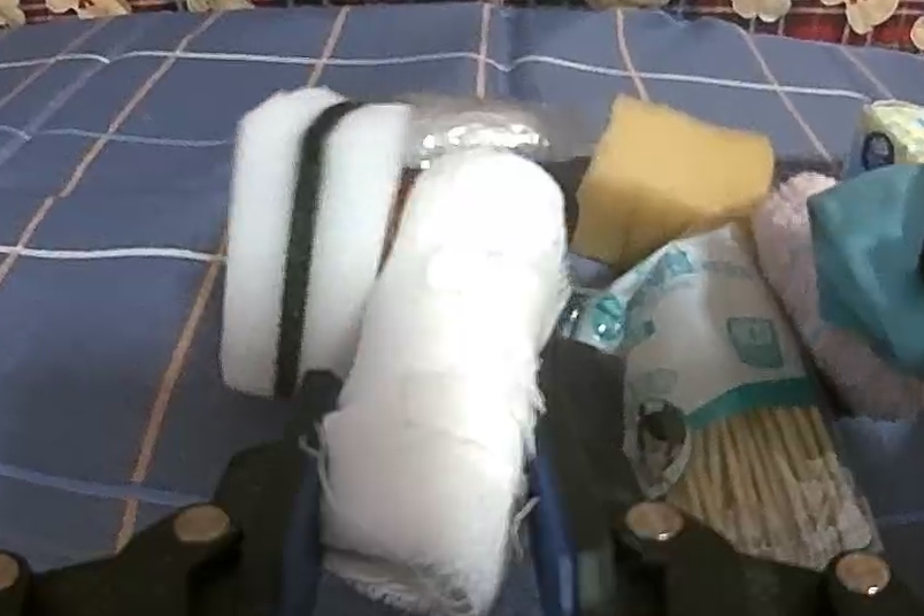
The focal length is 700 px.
Q1. If paper is unrolled rightward across the image from beyond both, which of the white gauze roll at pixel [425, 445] or the yellow sponge vanishes under it second? Format: JSON
A1. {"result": "the yellow sponge"}

Q2. From the camera's viewpoint, would 'go left of the white gauze roll' be a good hint for finding the yellow sponge? Format: JSON
A2. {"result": "no"}

Q3. If the items were numbered upward starting from the bottom of the picture, which of the white gauze roll or the yellow sponge gets the larger number? Format: JSON
A3. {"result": "the yellow sponge"}

Q4. If a printer prints this photo starting from its bottom edge, which of the yellow sponge or the white gauze roll gets printed first? Format: JSON
A4. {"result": "the white gauze roll"}

Q5. Pulled directly away from the camera, would the yellow sponge lead the way ahead of the white gauze roll? Format: JSON
A5. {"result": "yes"}

Q6. Moving straight at a fixed speed, which of the yellow sponge or the white gauze roll would take the camera more seconds to touch? Format: JSON
A6. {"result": "the yellow sponge"}

